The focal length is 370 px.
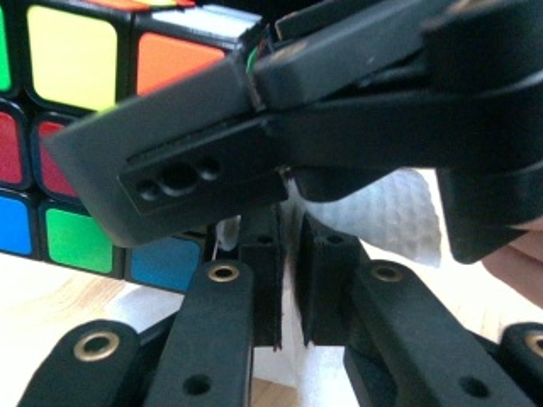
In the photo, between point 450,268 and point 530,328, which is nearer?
point 530,328

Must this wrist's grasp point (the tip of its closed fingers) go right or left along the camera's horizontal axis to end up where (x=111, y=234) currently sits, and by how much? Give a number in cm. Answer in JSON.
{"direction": "left", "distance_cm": 2.7}

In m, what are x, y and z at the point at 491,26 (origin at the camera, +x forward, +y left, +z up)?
(0.029, -0.017, 0.013)

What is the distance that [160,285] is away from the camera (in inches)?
2.75

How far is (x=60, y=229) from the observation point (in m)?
0.063

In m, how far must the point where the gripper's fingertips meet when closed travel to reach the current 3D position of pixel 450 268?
0.149

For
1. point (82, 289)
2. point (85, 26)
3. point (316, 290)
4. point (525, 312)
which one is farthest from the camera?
point (525, 312)

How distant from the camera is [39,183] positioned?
0.192 feet

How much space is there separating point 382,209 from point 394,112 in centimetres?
7.2

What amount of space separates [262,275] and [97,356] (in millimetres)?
42

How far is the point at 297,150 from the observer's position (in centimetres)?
4.1

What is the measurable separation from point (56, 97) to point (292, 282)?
8.2 cm

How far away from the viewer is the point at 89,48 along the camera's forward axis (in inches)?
1.86

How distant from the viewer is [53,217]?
6.2 centimetres

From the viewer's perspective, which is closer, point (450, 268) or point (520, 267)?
point (520, 267)

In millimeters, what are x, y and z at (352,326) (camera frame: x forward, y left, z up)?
(90, -19, -30)

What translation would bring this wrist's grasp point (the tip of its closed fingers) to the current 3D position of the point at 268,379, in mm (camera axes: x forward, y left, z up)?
(38, 4, -65)

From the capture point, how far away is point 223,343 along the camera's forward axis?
0.064 m

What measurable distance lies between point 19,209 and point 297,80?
0.178 feet

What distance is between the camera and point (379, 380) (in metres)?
0.080

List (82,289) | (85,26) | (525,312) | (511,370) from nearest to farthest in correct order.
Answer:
1. (85,26)
2. (511,370)
3. (82,289)
4. (525,312)

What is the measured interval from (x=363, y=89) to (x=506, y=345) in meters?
0.060

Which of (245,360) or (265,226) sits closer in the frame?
(245,360)

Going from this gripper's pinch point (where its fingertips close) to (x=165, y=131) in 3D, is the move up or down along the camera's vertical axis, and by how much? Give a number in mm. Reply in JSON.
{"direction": "up", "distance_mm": 16}

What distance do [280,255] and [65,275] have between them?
0.441ft

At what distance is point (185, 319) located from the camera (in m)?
0.070

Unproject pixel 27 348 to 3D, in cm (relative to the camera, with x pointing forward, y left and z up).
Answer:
(14.9, 10.3, -6.2)
